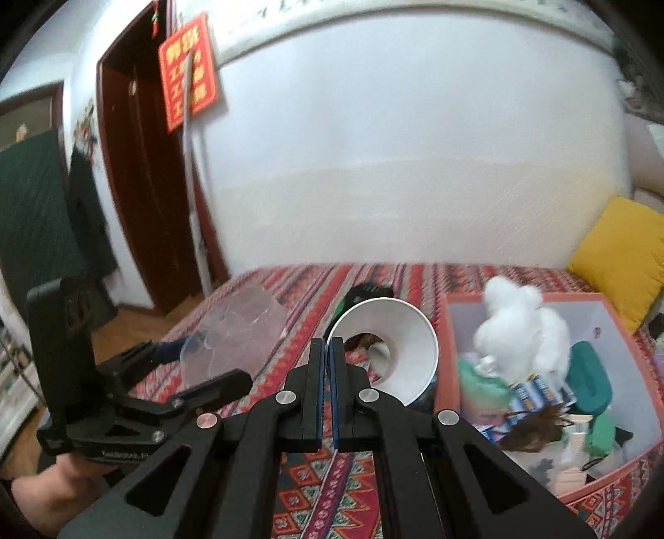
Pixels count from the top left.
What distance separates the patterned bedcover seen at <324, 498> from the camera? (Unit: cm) 24.1 centimeters
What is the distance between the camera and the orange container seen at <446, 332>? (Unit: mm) 305 millimeters
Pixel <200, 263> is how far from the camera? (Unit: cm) 100.2 centimeters
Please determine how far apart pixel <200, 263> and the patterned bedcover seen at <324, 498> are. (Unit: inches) 39.2 inches
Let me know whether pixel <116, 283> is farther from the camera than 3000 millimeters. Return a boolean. False
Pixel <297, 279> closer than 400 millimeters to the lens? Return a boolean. False
